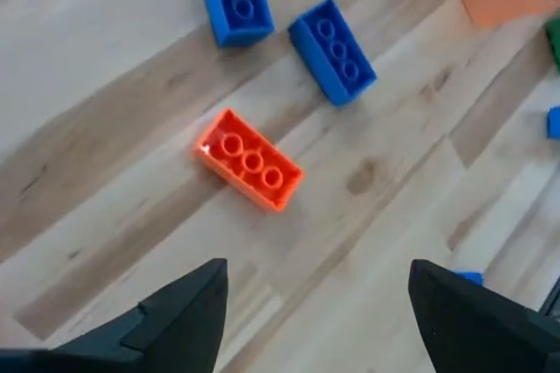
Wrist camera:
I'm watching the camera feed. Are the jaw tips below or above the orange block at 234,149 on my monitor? In the picture, the jaw tips are below the orange block at 234,149.
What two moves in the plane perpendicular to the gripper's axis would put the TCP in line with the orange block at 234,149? To point right at the orange block at 234,149, I need to shift 4.5 centimetres left and 1.4 centimetres up.
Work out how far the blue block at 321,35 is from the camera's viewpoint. The distance from the camera to the blue block at 321,35 is 25.2 centimetres.
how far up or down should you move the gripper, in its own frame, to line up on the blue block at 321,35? In the end effector frame, the vertical misalignment between the approach axis and the blue block at 321,35 is 8.1 centimetres up.
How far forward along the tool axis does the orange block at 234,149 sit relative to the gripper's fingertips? For the fingertips to be even with the orange block at 234,149, the arm must advance 13.0 centimetres.
